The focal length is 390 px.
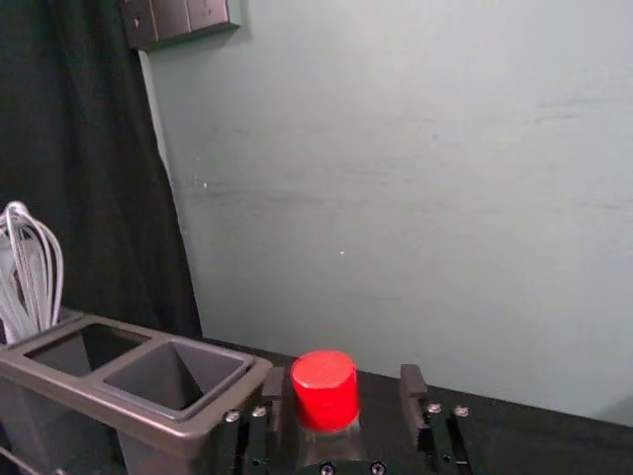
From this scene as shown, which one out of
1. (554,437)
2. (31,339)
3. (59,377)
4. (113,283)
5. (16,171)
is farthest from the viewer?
(113,283)

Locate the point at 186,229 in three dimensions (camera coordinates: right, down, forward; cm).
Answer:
(-31.3, -2.2, 94.1)

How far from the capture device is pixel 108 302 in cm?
87.3

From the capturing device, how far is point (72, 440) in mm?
274

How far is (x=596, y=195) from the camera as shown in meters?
0.556

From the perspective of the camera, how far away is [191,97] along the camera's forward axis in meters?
0.818

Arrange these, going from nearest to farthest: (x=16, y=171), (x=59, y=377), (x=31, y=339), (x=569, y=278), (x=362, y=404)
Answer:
(x=59, y=377), (x=31, y=339), (x=362, y=404), (x=569, y=278), (x=16, y=171)

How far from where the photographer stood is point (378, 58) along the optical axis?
62.9cm

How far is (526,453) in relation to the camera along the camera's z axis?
1.087ft

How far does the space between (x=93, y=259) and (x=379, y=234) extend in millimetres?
614

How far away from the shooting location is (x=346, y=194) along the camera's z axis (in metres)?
0.731

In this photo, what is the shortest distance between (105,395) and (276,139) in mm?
638

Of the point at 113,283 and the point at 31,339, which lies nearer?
the point at 31,339

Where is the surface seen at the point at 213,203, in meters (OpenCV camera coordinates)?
(-0.232, -0.079, 0.882)

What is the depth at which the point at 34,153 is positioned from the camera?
727 mm

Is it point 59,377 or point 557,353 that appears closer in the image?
point 59,377

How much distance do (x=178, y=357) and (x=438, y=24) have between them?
0.584m

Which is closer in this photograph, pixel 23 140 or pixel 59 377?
pixel 59 377

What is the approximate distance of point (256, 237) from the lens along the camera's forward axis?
0.856m

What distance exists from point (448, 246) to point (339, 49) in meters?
0.383

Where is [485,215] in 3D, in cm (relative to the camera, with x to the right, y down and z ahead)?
(27.6, -3.8, 63.2)

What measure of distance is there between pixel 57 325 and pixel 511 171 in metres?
0.604

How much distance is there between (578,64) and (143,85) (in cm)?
80.2
